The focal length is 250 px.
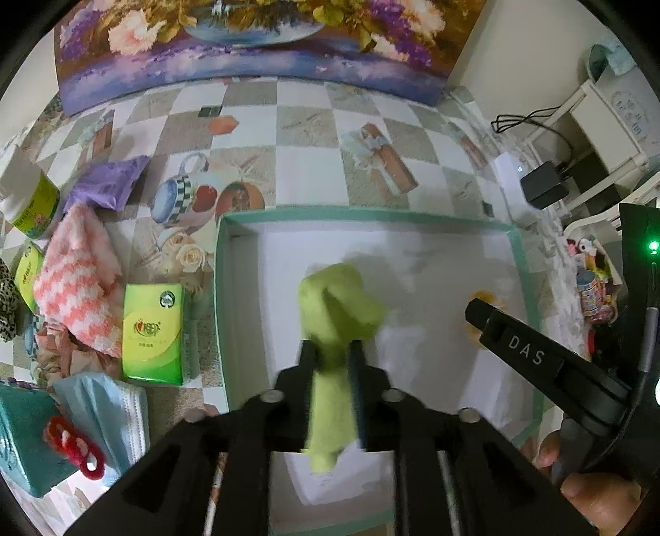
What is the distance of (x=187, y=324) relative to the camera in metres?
0.15

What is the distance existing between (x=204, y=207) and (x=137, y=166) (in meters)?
0.08

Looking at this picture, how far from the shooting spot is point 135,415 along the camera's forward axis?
109 millimetres

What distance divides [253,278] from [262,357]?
0.180 feet

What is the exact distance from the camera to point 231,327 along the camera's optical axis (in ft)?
0.52

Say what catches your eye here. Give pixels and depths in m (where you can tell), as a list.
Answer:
- pink-and-white towel [78,284]
- lime-green cloth [336,313]: 0.119 m
- purple pouch [103,183]
- red chain [74,449]
- green tissue pack [152,334]: 0.127 m
- teal-rimmed box [367,214]: 0.181 m

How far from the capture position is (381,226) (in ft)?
0.66

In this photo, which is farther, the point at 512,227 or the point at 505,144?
the point at 505,144

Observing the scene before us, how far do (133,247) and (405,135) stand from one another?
306mm

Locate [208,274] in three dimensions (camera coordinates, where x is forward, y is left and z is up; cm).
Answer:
(16.9, 8.7, 0.7)

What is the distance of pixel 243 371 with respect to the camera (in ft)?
0.51

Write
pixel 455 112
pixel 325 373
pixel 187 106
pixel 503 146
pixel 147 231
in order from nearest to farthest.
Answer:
pixel 325 373 → pixel 147 231 → pixel 187 106 → pixel 455 112 → pixel 503 146

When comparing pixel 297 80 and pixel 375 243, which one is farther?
pixel 297 80

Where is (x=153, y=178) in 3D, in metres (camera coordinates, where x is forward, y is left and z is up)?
(0.173, 0.158, 0.095)

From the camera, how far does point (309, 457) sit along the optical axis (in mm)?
149

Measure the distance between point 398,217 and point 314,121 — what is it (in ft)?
0.47

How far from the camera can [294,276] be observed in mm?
180

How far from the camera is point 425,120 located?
28.2 cm
